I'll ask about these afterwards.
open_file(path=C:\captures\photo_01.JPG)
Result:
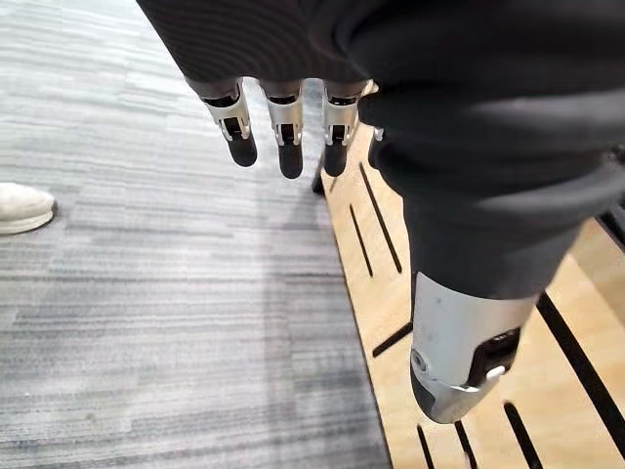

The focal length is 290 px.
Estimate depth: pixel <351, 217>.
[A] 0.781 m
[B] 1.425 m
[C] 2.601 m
A
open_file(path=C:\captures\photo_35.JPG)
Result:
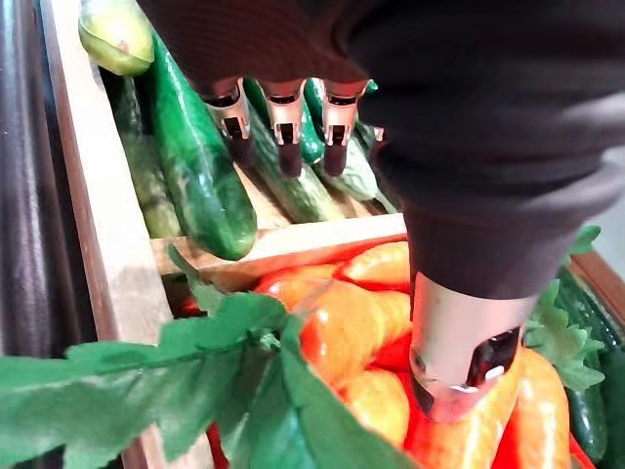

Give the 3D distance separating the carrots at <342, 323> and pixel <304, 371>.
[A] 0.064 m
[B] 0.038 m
B
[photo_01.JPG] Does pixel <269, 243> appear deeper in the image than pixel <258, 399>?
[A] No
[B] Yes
B
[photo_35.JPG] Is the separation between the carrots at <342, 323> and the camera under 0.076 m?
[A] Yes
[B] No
B
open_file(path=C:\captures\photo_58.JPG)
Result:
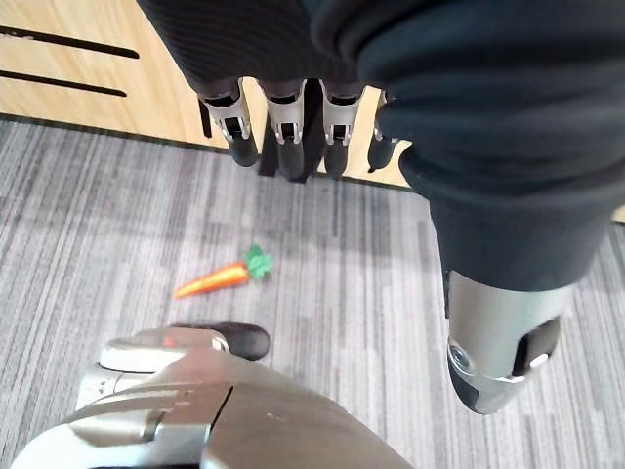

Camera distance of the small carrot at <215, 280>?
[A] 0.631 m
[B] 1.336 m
A
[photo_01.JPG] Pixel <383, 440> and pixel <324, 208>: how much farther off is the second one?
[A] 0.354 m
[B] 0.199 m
A
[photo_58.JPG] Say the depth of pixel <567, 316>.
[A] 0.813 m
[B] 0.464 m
A
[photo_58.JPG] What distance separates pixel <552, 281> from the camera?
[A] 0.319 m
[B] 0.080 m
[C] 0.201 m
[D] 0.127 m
B
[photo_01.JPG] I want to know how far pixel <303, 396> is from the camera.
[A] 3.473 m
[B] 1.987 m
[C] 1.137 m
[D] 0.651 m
D
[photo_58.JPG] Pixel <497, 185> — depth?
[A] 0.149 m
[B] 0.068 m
B
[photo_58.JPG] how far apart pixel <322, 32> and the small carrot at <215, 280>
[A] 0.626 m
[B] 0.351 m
A
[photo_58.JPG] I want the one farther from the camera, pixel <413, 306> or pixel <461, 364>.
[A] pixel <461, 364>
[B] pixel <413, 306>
B
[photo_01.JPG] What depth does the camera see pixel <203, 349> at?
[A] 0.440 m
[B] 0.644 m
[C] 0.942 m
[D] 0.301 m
B
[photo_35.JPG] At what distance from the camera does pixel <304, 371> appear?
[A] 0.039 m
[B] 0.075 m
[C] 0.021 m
B
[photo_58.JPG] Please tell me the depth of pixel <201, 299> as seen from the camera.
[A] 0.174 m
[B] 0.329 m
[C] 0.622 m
C
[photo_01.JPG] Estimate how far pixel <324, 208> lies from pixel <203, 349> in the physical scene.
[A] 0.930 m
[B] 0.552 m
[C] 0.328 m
B
